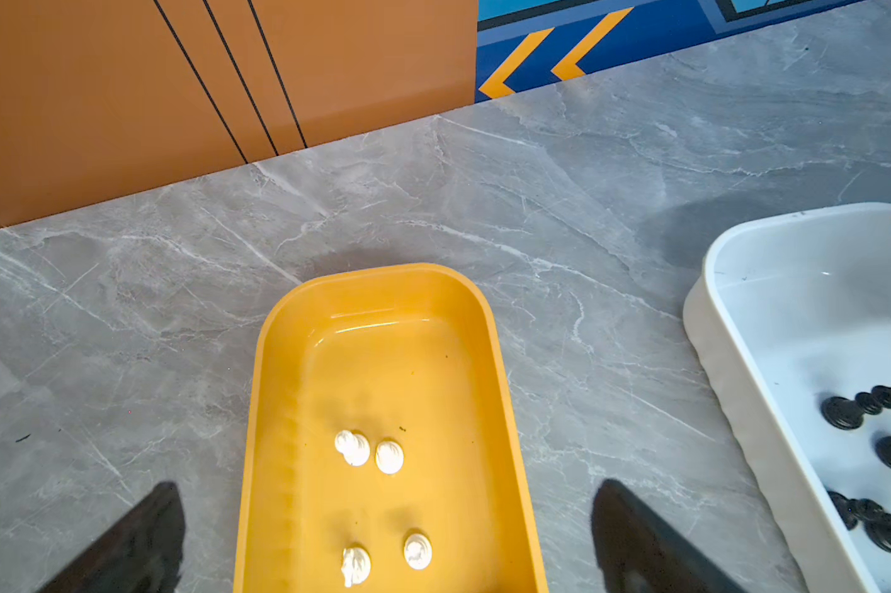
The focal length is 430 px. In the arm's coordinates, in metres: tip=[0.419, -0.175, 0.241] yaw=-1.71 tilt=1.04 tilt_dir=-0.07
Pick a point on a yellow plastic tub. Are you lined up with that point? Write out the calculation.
Yellow plastic tub: pixel (376, 346)
Spot straight below the gripper: (426, 538)
Offset right in the picture ≈ -0.033 m
Offset up in the picture ≈ 0.127 m
Picture right, in the arm's axes = (cos(yaw), sin(yaw)) = (cos(-1.71), sin(-1.71)) = (-0.139, -0.990)
Picture up, in the arm's axes = (-sin(yaw), cos(yaw)) = (0.990, -0.139)
Move = offset right × picture right + offset up × picture up = -0.033 × (-0.139, -0.990) + 0.127 × (0.990, -0.139) = (0.130, 0.015) m
New position = tip + move = (0.419, -0.175) + (0.130, 0.015) = (0.549, -0.160) m
Distance to move = √(0.130² + 0.015²) = 0.131 m
Lined up (within 0.02 m)? 0.131 ≥ 0.02, so no
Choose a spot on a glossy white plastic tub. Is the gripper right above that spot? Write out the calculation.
Glossy white plastic tub: pixel (839, 299)
Spot straight below the gripper: (426, 538)
Offset right in the picture ≈ 0.316 m
Offset up in the picture ≈ 0.137 m
Picture right, in the arm's axes = (cos(yaw), sin(yaw)) = (cos(-1.71), sin(-1.71)) = (-0.139, -0.990)
Picture up, in the arm's axes = (-sin(yaw), cos(yaw)) = (0.990, -0.139)
Move = offset right × picture right + offset up × picture up = 0.316 × (-0.139, -0.990) + 0.137 × (0.990, -0.139) = (0.092, -0.332) m
New position = tip + move = (0.419, -0.175) + (0.092, -0.332) = (0.511, -0.507) m
Distance to move = √(0.092² + (-0.332)²) = 0.345 m
Lined up (within 0.02 m)? 0.345 ≥ 0.02, so no
